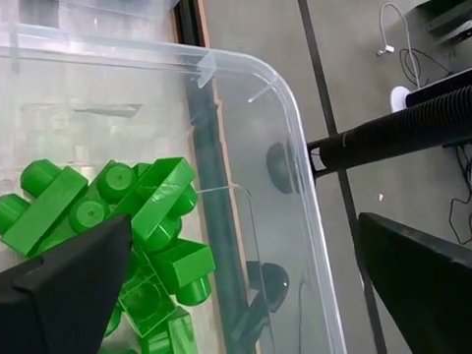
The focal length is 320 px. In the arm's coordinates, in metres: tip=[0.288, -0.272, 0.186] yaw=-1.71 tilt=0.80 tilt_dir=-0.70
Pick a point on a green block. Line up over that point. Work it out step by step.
Green block: pixel (146, 301)
Where the gripper would land: (113, 257)
Offset right in the image ≈ 0.017 m
Offset up in the image ≈ -0.032 m
Image right, in the arm's axes = (cos(yaw), sin(yaw)) = (cos(-1.71), sin(-1.71)) = (-0.139, -0.990)
Image up, in the arm's axes = (-sin(yaw), cos(yaw)) = (0.990, -0.139)
Move = offset right · image right + offset up · image up = 0.017 · (-0.139, -0.990) + (-0.032) · (0.990, -0.139) = (-0.034, -0.012) m
New position = tip + move = (0.288, -0.272) + (-0.034, -0.012) = (0.254, -0.284) m
Distance to move = √((-0.034)² + (-0.012)²) = 0.036 m
Lined up already (within 0.02 m)? 0.036 ≥ 0.02, so no
